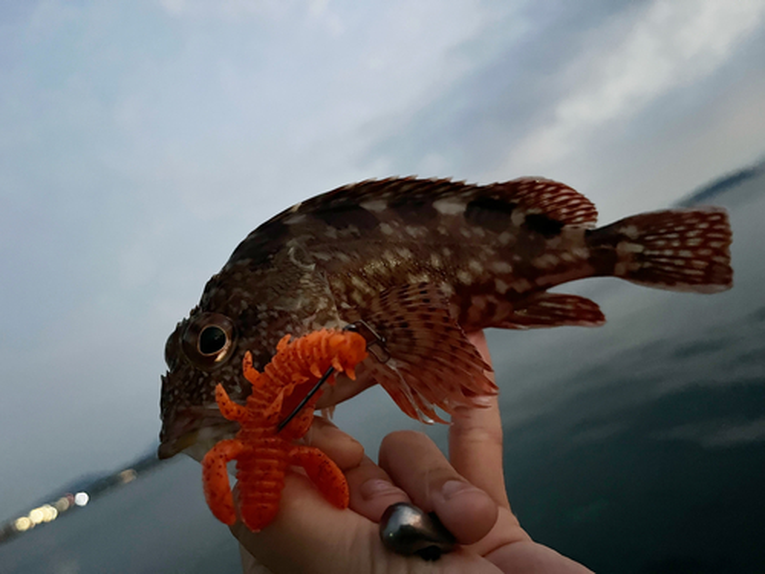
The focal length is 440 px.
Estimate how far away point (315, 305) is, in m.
0.15
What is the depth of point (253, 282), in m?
0.16
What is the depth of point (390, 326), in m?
0.14
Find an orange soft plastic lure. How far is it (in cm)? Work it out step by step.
Pixel: (265, 435)
Edge pixels: (230, 524), (329, 329)
Span in pixels = √((329 − 230)² + (524 − 329)²) = 219 px
True span ≈ 5.1 cm
Depth = focal length × true span ÷ span in pixels = 440 × 5.1 ÷ 219 = 10.2 cm
